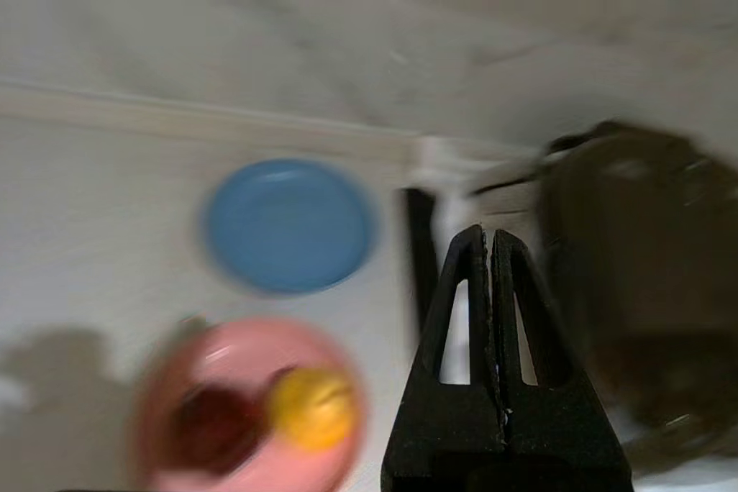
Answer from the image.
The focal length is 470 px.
which way must the pink plate at (239, 353) travel sideways to end up centred in the photo? right
Does the width of the yellow fruit at (312, 398) exceed 30 millimeters? Return a boolean. True
Going from the pink plate at (239, 353) to the yellow fruit at (312, 398), what are the camera-frame left/right, up/down and forward/back distances? Measure in mm. 85 to the right, 30 down, 49 back
